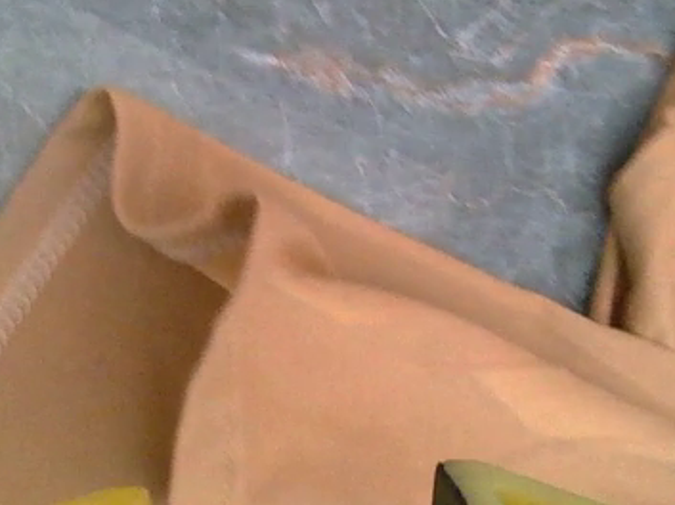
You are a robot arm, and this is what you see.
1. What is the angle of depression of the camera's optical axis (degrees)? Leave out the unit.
58
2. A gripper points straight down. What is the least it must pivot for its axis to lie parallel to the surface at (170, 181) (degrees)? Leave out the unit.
87
